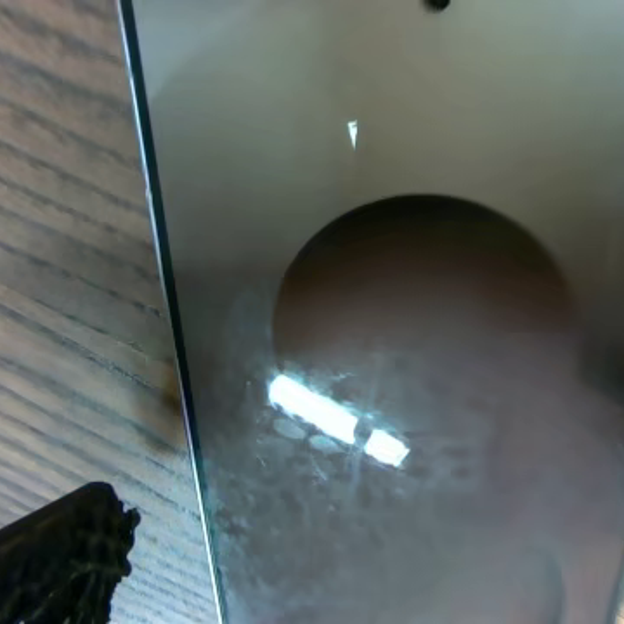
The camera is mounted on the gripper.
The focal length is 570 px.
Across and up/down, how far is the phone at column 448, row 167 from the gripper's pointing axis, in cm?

0.9 cm right / 5.5 cm up

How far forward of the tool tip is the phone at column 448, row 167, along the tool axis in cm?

1.5 cm

